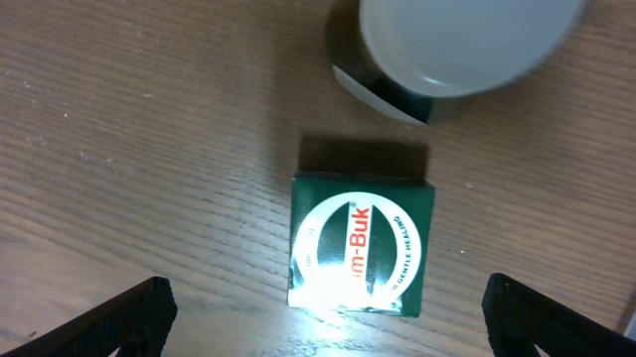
Is 3.4 inches more than the distance from the fingertips to the green box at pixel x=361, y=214?
A) No B) Yes
B
